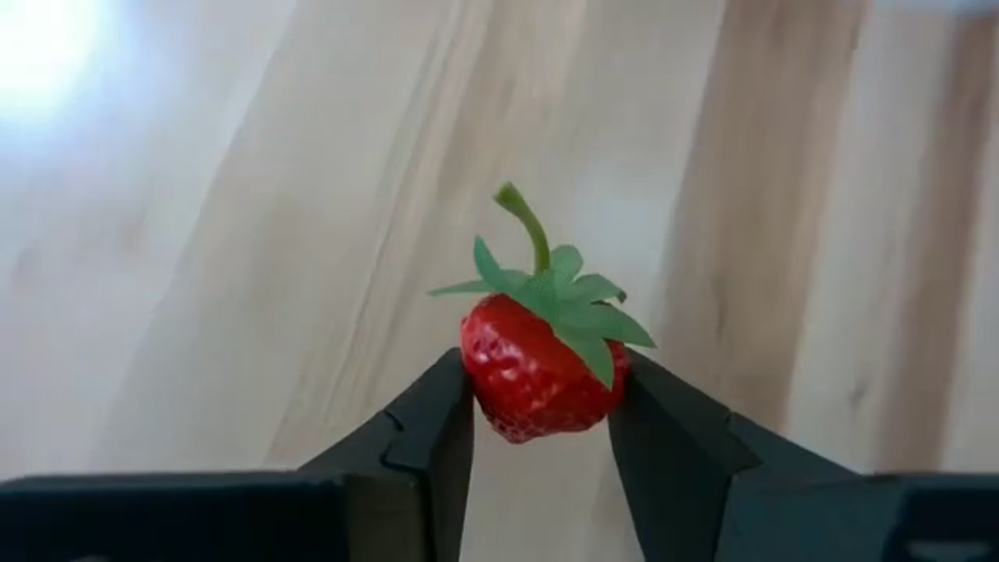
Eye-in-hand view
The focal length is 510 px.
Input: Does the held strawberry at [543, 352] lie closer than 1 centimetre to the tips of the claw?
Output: No.
